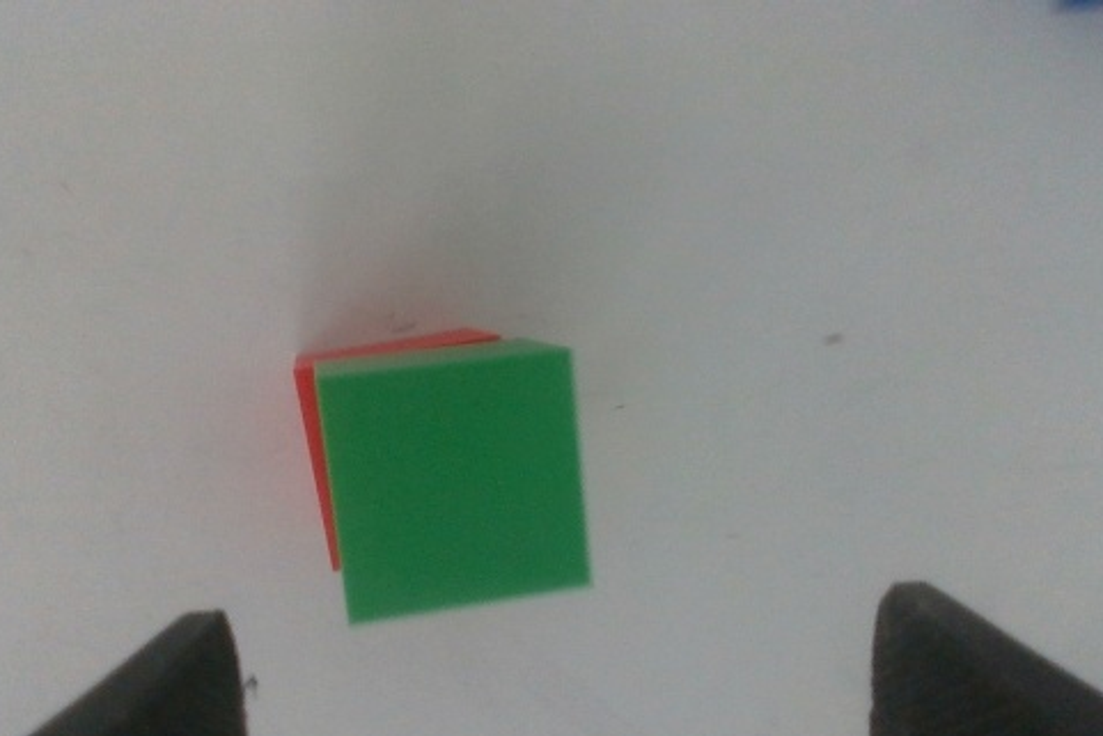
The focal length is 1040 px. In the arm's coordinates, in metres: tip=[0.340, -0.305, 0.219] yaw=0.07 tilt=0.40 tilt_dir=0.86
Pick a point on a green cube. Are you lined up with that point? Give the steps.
Green cube: at (457, 478)
Where the gripper would land: (452, 561)
Error right in the picture ≈ 0.001 m
Error up in the picture ≈ 0.015 m
Picture right, in the arm's axes = (cos(yaw), sin(yaw)) = (cos(0.07), sin(0.07)) = (0.998, 0.070)
Picture up, in the arm's axes = (-sin(yaw), cos(yaw)) = (-0.070, 0.998)
Move = error right · picture right + error up · picture up = 0.001 · (0.998, 0.070) + 0.015 · (-0.070, 0.998) = (0.000, 0.015) m
Target = tip + move = (0.340, -0.305) + (0.000, 0.015) = (0.340, -0.290) m
Distance to move = √(0.000² + 0.015²) = 0.015 m
Lined up (within 0.02 m)? 0.015 < 0.02, so yes
